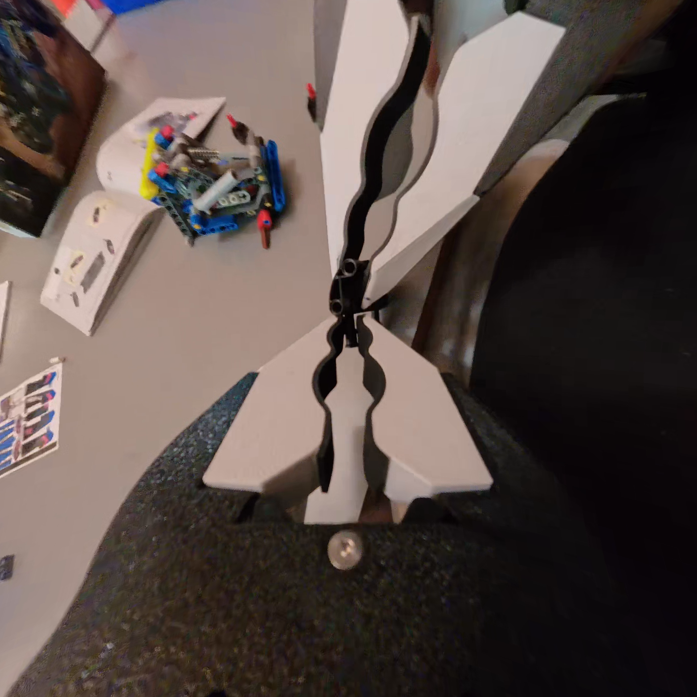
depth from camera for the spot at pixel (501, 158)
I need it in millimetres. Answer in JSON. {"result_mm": 90}
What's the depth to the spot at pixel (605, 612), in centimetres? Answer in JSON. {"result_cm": 4.6}
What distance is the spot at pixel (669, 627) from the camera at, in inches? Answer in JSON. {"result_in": 3.7}
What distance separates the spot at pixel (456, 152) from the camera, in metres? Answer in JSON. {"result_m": 0.094}
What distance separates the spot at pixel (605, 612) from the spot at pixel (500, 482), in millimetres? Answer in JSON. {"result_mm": 23}
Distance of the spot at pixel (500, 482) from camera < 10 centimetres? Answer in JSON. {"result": true}
